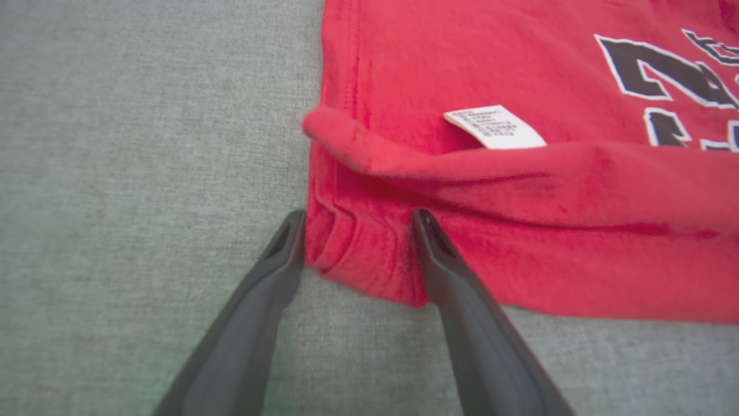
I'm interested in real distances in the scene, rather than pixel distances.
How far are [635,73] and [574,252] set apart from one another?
0.359 ft

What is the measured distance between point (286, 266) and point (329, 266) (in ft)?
0.056

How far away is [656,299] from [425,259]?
88mm

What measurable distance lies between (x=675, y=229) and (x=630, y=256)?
0.074 feet

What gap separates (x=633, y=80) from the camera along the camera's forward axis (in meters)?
0.133

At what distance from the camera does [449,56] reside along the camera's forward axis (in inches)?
5.05

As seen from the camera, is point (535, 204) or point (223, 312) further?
point (535, 204)

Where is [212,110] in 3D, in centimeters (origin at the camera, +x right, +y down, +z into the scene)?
(-5.9, -3.4, 10.6)

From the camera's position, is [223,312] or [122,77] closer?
[223,312]

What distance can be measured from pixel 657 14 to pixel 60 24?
316mm

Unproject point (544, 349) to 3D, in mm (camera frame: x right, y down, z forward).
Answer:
(56, 47, 87)

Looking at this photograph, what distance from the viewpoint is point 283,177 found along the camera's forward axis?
98 mm

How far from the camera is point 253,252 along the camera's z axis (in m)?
0.089

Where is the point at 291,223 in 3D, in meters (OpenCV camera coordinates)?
(-0.024, 0.007, 0.089)

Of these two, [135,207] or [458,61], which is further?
[458,61]

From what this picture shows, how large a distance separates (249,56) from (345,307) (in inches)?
4.23

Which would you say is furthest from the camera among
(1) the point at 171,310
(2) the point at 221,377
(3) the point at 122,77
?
(3) the point at 122,77

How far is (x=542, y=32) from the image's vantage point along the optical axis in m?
0.139

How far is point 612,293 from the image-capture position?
95mm

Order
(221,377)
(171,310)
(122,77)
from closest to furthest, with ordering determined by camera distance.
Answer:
(221,377), (171,310), (122,77)

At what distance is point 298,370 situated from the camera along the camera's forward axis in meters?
0.080

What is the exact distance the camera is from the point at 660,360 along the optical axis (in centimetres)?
9.0

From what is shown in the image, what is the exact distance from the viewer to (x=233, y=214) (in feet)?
0.303
